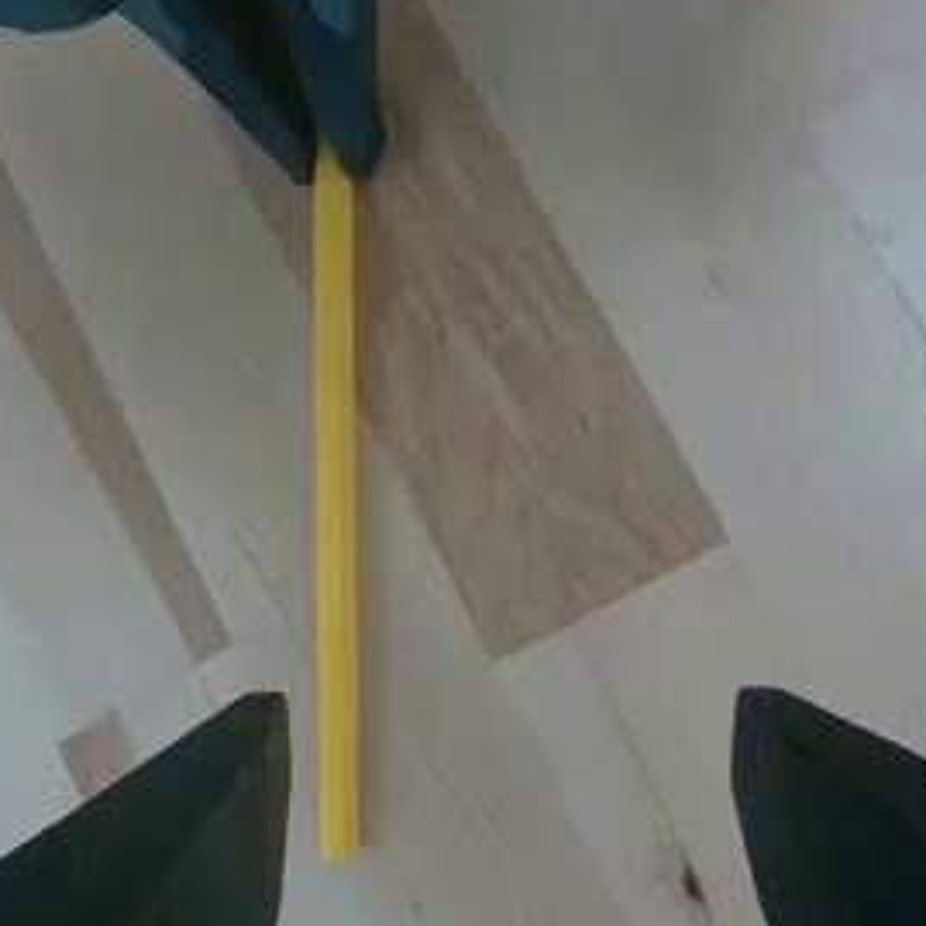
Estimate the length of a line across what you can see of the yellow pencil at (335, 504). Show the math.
Real size ≈ 12.9 cm
Endpoints: (334, 160), (338, 862)
Apparent size = sqrt((338 - 334)^2 + (862 - 160)^2) = 702 px
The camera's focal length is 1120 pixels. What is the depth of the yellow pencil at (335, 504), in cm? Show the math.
Distance from the camera = focal length * real size / apparent size = 1120 * 12.9 / 702 = 20.6 cm
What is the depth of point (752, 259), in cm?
18.9
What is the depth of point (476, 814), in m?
0.200
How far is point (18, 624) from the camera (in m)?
0.226
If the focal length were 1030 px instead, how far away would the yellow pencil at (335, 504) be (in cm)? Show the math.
Distance from the camera = focal length * real size / apparent size = 1030 * 12.9 / 702 = 18.9 cm
